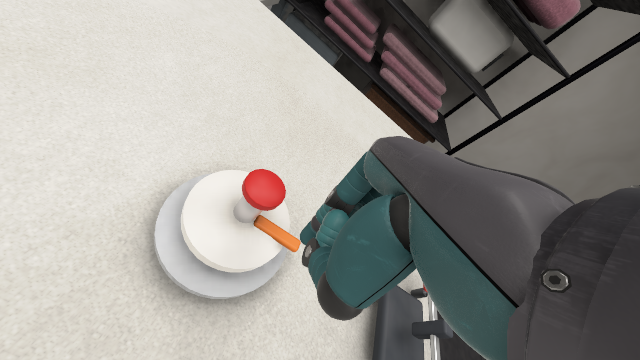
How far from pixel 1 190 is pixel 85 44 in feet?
0.769

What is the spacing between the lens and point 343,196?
14.3 cm

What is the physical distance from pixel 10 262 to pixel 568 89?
3.049 meters

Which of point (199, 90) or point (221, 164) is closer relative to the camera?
point (221, 164)

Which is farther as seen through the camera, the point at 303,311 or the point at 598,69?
the point at 598,69

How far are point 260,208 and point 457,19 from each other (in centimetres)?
190.1

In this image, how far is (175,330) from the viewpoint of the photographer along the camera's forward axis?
0.231 metres

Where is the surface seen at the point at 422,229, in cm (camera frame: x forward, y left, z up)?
(6.6, -2.9, -1.4)

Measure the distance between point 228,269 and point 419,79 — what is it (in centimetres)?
188.1

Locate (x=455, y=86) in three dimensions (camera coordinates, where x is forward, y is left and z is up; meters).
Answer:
(2.175, -1.269, 0.875)

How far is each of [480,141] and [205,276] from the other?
288.4 centimetres

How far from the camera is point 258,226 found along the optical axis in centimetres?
26.0

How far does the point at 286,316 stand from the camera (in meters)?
0.297

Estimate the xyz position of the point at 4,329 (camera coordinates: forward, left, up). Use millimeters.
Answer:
(177, 240, -114)

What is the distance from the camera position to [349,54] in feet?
5.365

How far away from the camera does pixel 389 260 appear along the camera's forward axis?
0.079 m

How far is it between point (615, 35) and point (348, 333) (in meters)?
2.792

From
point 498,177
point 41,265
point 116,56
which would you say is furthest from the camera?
point 116,56

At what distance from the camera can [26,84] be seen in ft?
0.865

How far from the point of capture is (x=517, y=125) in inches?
88.19

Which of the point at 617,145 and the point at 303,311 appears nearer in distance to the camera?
the point at 303,311

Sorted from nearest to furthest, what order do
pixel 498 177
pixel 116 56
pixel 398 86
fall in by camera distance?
1. pixel 498 177
2. pixel 116 56
3. pixel 398 86

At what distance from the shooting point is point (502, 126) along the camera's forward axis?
2.283m
